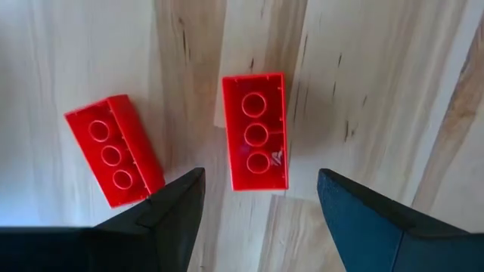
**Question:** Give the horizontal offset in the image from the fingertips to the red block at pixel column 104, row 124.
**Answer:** Best guess: 9.1 cm left.

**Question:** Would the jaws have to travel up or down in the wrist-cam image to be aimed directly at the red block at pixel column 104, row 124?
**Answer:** The answer is up.

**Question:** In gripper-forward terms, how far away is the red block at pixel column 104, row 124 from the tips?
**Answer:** 3.9 cm from the fingertips.

